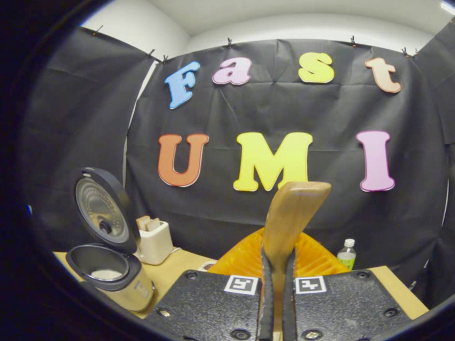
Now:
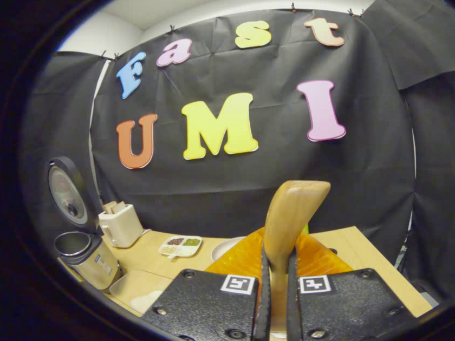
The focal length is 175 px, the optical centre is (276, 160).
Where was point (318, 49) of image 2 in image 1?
[378, 95]
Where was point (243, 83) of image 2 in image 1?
[304, 121]
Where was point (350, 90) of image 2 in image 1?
[402, 143]
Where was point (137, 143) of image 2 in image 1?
[181, 161]
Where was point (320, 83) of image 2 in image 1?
[378, 134]
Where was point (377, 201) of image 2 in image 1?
[405, 246]
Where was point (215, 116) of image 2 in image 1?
[273, 152]
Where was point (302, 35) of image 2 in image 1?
[363, 77]
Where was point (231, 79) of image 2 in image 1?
[291, 115]
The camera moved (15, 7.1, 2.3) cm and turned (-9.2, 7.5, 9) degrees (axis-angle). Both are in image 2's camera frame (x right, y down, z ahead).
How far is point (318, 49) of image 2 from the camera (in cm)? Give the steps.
Match in image 1: (378, 95)
Lens distortion: too large to triangulate
Estimated depth ≈ 74.2 cm
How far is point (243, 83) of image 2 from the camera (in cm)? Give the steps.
Match in image 1: (304, 121)
Lens distortion: too large to triangulate
Estimated depth ≈ 76.2 cm
